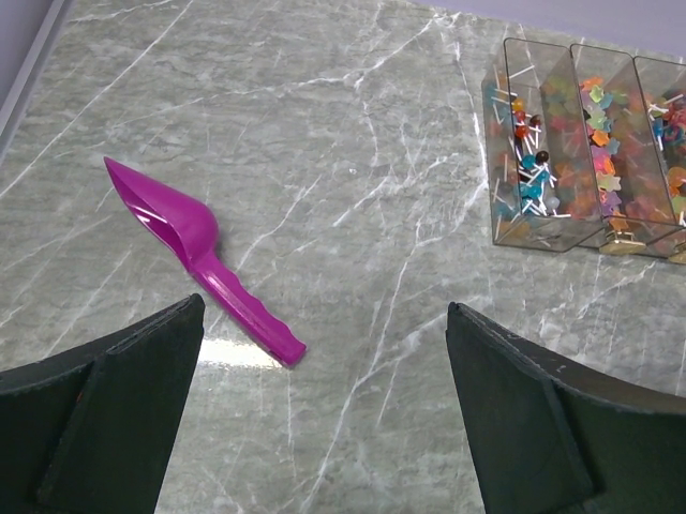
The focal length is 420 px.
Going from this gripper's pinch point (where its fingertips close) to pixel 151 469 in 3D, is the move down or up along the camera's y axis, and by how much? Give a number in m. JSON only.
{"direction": "down", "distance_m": 0.038}

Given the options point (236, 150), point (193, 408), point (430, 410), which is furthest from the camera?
point (236, 150)

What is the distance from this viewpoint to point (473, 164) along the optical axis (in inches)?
18.15

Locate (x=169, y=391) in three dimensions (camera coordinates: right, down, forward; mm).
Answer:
(-49, 38, 120)

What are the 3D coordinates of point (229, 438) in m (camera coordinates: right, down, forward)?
(-0.088, 0.140, 0.328)

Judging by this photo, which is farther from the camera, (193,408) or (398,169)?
(398,169)

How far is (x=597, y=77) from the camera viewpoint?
0.507 meters

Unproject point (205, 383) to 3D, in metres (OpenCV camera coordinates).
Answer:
(-0.110, 0.100, 0.338)

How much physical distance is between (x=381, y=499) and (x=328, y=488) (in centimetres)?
4.3

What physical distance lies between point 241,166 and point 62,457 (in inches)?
14.47

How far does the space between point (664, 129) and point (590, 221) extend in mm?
259

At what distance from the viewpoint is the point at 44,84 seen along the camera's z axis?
416 millimetres

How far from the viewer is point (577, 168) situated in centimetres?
42.8

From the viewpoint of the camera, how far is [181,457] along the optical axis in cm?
31.8

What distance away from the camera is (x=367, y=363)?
1.195 feet

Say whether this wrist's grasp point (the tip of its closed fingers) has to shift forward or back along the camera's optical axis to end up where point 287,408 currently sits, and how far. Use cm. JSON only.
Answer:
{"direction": "forward", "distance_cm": 19.2}

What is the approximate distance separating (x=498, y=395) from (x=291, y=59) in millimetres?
467

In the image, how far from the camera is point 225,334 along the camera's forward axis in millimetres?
354

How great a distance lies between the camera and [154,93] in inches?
16.97

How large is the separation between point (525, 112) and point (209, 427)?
47.6 centimetres

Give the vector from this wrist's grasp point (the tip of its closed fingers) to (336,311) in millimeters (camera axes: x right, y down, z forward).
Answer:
(1, 28, 228)

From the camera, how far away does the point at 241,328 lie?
359mm

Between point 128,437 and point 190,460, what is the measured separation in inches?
10.10

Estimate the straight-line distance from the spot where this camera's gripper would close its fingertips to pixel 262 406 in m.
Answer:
0.223

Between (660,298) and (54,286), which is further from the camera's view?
(660,298)

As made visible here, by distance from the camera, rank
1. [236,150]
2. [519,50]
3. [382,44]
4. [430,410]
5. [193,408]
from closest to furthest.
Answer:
[193,408] → [430,410] → [236,150] → [519,50] → [382,44]

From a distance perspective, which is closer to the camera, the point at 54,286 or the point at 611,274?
the point at 54,286
